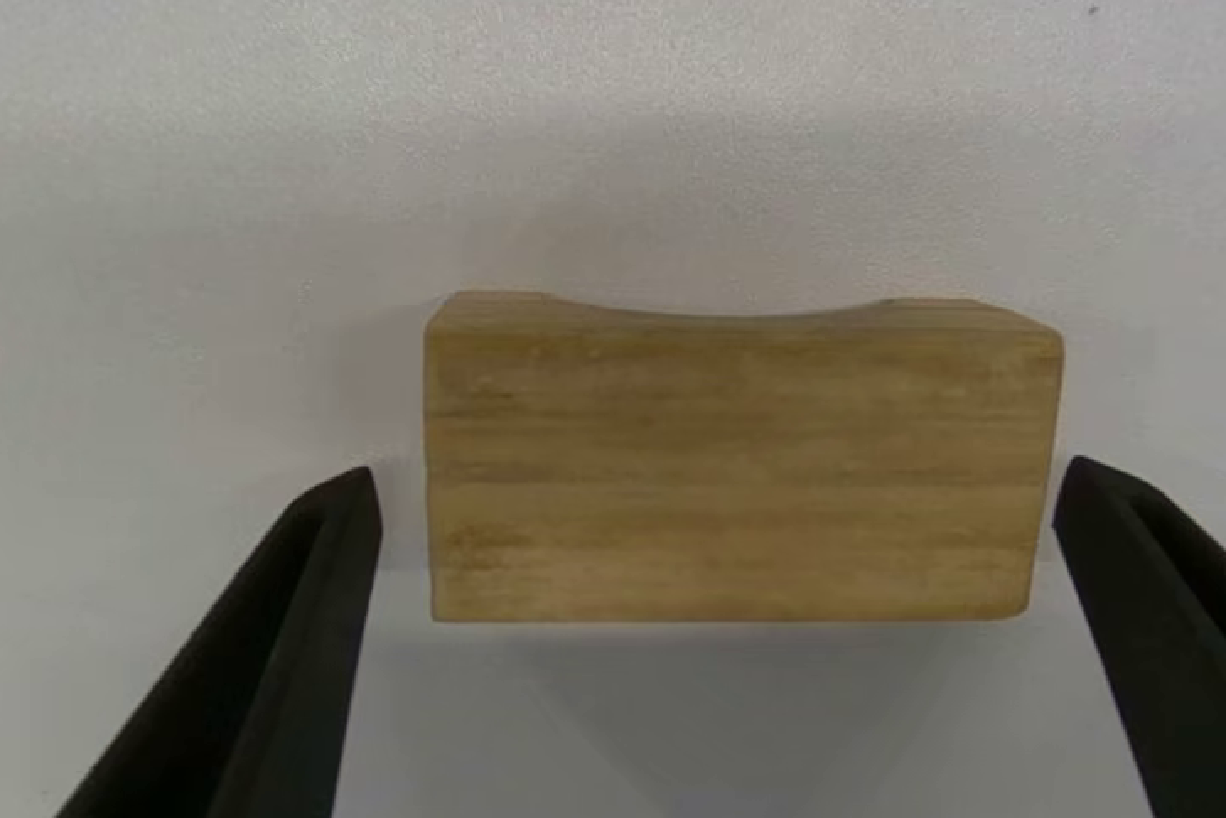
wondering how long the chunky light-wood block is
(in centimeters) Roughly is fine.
6cm
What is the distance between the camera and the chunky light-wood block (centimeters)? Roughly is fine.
10cm
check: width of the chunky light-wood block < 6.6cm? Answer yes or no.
yes
